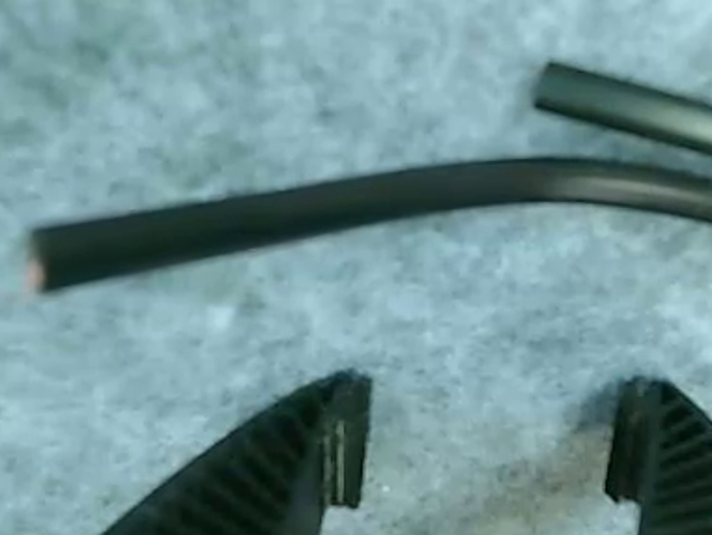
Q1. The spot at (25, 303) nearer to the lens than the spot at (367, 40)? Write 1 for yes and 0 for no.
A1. 0

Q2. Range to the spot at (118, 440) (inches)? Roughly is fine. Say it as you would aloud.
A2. seven inches

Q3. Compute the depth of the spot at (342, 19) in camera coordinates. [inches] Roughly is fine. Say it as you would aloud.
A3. five inches

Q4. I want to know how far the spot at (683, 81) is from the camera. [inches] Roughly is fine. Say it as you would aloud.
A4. six inches

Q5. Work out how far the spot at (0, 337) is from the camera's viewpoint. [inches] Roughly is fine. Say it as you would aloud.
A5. seven inches

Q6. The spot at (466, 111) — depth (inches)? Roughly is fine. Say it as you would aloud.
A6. six inches

